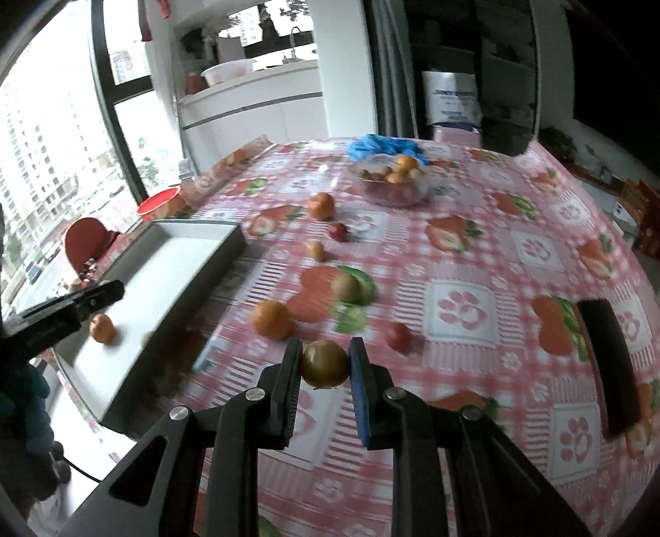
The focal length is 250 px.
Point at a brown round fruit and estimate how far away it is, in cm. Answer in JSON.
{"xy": [324, 364], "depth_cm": 10.4}
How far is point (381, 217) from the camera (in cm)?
33.9
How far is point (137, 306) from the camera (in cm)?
27.8
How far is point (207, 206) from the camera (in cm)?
46.0
